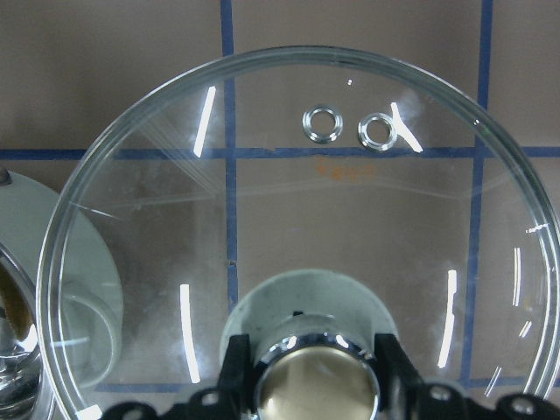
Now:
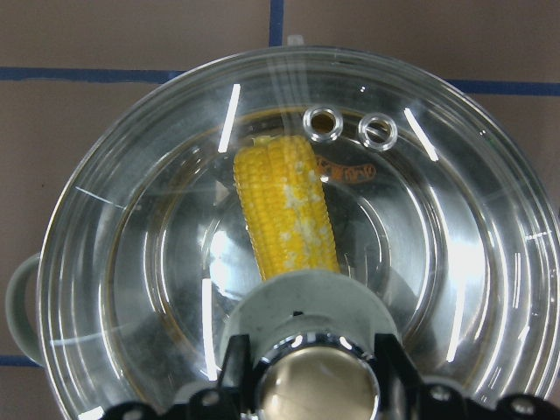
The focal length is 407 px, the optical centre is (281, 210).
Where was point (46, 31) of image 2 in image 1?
out of view
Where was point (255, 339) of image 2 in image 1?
moved
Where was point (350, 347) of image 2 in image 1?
moved
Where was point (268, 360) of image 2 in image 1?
moved
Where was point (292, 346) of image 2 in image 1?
moved
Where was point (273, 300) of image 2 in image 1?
moved
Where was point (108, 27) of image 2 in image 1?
out of view
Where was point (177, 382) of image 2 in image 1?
out of view
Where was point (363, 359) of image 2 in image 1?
moved
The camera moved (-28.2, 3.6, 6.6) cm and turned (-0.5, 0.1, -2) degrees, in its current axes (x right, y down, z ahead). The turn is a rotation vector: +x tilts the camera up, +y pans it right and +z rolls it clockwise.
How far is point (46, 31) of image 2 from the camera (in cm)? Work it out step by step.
In image 1: out of view, so can't triangulate
Depth by eye ≈ 30.6 cm
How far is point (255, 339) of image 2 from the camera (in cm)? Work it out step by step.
In image 1: it moved, so can't triangulate
Depth by eye ≈ 14.9 cm
